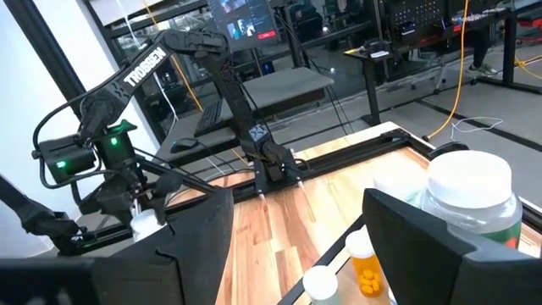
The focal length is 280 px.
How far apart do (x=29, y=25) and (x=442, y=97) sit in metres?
3.533

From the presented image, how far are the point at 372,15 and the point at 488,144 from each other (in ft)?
6.964

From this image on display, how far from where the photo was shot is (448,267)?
2.40 inches

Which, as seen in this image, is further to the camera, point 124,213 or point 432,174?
point 124,213

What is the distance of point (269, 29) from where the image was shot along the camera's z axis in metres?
1.013

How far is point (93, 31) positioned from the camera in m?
3.178

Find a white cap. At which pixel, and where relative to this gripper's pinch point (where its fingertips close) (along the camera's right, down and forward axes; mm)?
(321,280), offset (26, 85, 111)

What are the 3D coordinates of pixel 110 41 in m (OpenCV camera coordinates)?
(-2.046, -1.367, 3.344)

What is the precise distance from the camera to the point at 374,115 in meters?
2.856

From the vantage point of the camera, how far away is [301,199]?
2.243ft

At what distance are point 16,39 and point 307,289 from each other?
10.400ft

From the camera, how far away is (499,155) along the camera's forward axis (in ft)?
6.366

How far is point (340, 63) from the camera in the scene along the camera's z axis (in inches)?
142.65

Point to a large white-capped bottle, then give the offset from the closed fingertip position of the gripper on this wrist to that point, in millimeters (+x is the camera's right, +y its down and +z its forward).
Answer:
(470, 195), offset (121, 11, 75)

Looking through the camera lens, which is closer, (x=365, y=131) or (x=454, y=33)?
(x=365, y=131)

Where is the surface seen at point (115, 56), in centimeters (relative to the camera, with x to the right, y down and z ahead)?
(-201.7, -120.0, 340.4)

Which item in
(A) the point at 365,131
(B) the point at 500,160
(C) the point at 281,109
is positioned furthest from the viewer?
(C) the point at 281,109

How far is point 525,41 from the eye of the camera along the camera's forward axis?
362.5cm

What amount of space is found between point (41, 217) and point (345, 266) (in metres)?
0.776
